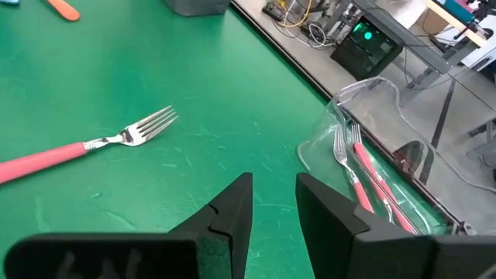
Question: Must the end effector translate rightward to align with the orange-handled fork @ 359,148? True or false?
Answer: true

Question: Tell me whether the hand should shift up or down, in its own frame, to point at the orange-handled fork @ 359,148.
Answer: down

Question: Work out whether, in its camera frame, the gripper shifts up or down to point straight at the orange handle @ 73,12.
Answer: up

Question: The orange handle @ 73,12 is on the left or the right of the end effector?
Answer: left

